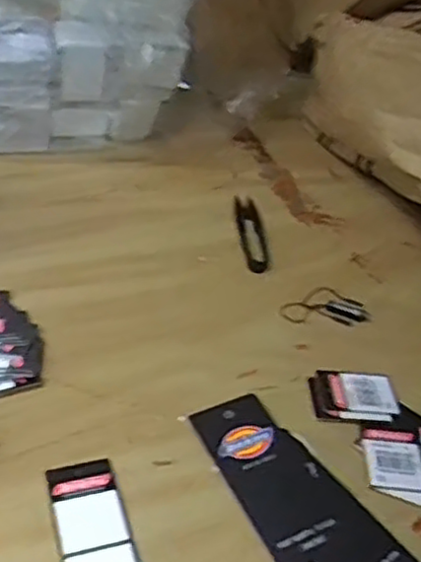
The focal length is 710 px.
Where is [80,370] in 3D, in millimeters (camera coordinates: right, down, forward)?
(-85, 58, 462)

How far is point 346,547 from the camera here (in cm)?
38.5

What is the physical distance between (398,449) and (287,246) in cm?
19.6

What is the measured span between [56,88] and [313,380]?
322 millimetres

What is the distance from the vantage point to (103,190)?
61.9cm

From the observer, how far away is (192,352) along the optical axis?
48.9 centimetres

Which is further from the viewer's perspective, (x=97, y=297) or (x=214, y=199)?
(x=214, y=199)

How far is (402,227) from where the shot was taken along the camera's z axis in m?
0.62

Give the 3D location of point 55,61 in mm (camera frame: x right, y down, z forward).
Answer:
(-126, -178, 575)

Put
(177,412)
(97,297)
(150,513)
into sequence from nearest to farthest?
(150,513) < (177,412) < (97,297)

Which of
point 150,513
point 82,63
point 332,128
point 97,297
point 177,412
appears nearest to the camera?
point 150,513

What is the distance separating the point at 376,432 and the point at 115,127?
35.2 cm

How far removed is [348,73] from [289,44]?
0.16m

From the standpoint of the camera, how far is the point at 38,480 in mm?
395

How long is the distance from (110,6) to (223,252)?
21.3 centimetres

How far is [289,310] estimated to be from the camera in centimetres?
52.9

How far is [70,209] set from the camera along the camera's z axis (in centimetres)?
59.8

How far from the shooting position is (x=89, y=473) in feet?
1.31

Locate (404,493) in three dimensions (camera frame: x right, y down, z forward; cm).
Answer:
(11.3, 12.4, 42.1)

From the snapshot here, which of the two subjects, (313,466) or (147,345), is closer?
(313,466)

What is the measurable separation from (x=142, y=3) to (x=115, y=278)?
0.21m

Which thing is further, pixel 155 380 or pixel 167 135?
pixel 167 135

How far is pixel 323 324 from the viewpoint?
51.9 cm
